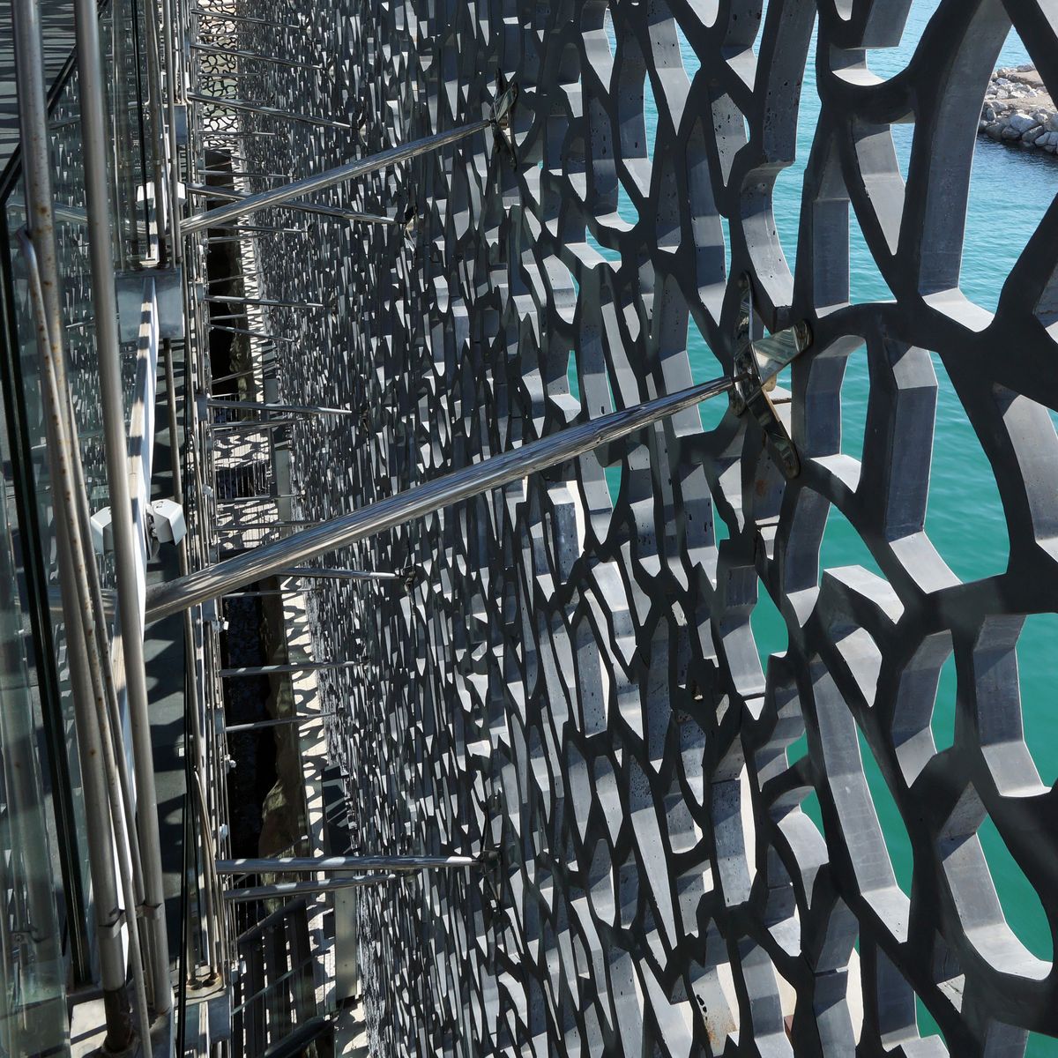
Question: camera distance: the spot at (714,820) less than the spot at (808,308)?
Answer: no

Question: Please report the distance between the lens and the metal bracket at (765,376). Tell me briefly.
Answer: 4.96 meters from the camera.

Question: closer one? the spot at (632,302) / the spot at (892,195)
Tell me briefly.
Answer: The spot at (892,195), it seems.

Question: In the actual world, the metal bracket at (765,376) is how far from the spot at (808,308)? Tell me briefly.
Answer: I'd say 0.27 meters.

